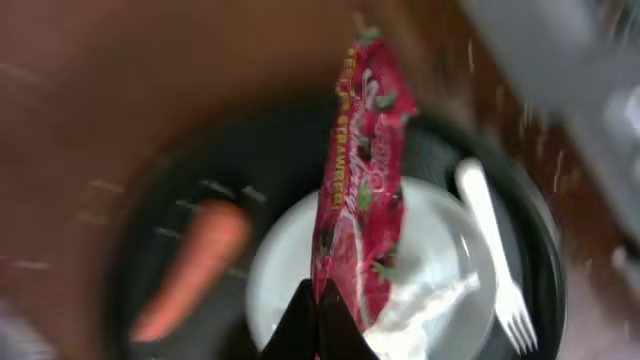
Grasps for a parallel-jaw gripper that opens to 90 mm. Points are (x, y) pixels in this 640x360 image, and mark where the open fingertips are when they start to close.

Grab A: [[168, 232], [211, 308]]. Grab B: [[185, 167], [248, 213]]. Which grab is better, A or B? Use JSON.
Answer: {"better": "A", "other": "slips"}

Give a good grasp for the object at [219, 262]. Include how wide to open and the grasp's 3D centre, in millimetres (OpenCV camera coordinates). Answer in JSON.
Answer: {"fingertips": [[159, 256], [222, 288]], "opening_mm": 51, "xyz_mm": [-95, 68, 237]}

